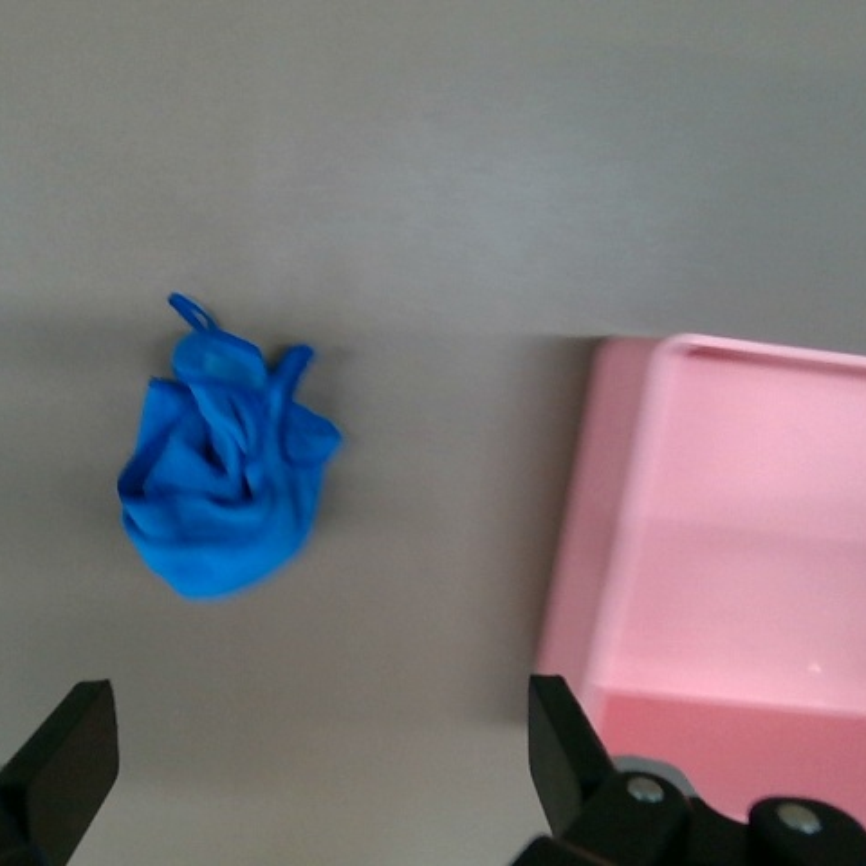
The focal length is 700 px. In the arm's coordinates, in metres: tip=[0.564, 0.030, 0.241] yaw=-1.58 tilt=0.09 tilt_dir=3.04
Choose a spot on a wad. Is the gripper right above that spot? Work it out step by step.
Wad: pixel (221, 471)
Going straight down, the gripper lands at: (349, 450)
Gap right in the image ~ -0.068 m
Gap up in the image ~ -0.004 m
Image right, in the arm's axes = (cos(yaw), sin(yaw)) = (cos(-1.58), sin(-1.58)) = (-0.009, -1.000)
Image up, in the arm's axes = (-sin(yaw), cos(yaw)) = (1.000, -0.009)
Move = gap right * image right + gap up * image up = -0.068 * (-0.009, -1.000) + (-0.004) * (1.000, -0.009) = (-0.003, 0.068) m
New position = tip + move = (0.564, 0.030) + (-0.003, 0.068) = (0.561, 0.098) m
Length of the move = sqrt((-0.003)**2 + 0.068**2) = 0.068 m
Lined up (within 0.02 m)? 0.068 >= 0.02, so no
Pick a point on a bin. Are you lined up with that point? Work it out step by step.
Bin: pixel (762, 561)
Going straight down, the gripper lands at: (349, 450)
Gap right in the image ~ 0.247 m
Gap up in the image ~ -0.072 m
Image right, in the arm's axes = (cos(yaw), sin(yaw)) = (cos(-1.58), sin(-1.58)) = (-0.009, -1.000)
Image up, in the arm's axes = (-sin(yaw), cos(yaw)) = (1.000, -0.009)
Move = gap right * image right + gap up * image up = 0.247 * (-0.009, -1.000) + (-0.072) * (1.000, -0.009) = (-0.074, -0.246) m
New position = tip + move = (0.564, 0.030) + (-0.074, -0.246) = (0.490, -0.216) m
Length of the move = sqrt((-0.074)**2 + (-0.246)**2) = 0.257 m
Lined up (within 0.02 m)? 0.257 >= 0.02, so no
